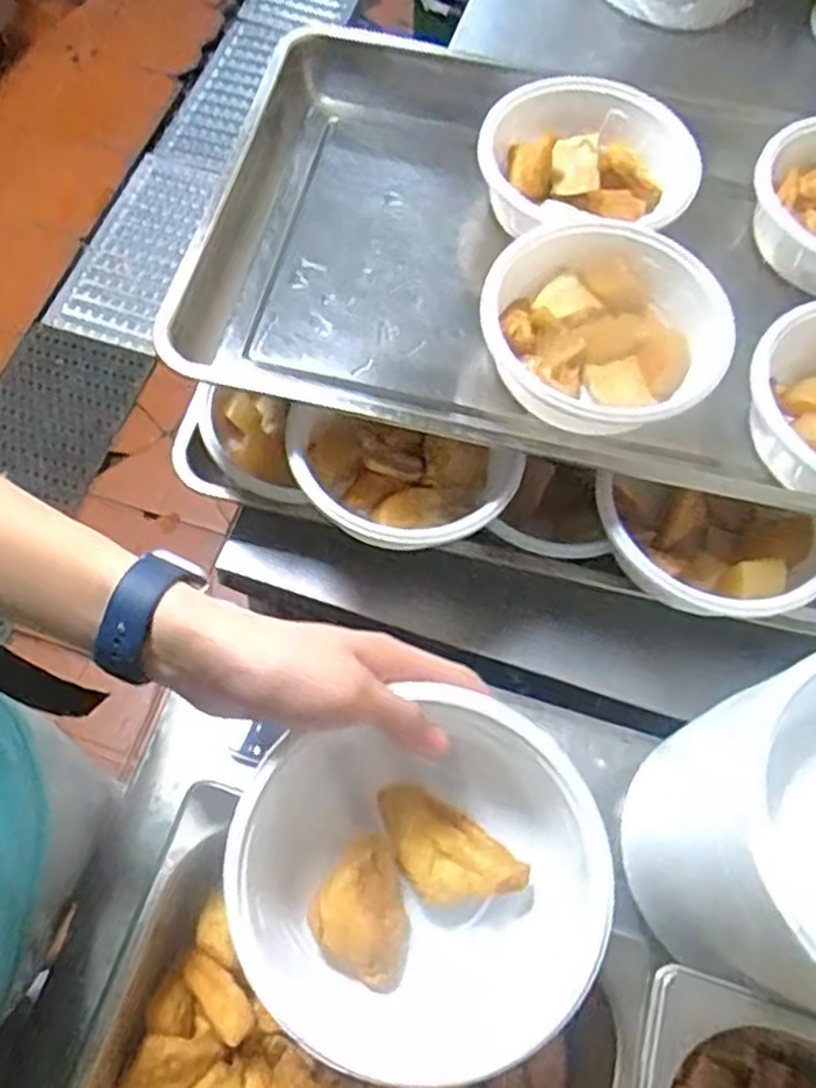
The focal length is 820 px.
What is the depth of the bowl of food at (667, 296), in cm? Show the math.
Opposite edges: (479, 327), (736, 327)
Real span: about 18.5 cm
Apparent span = 736 - 479 = 257 px
Depth = focal length * real span / apparent span = 820 * 18.5 / 257 = 59.0 cm
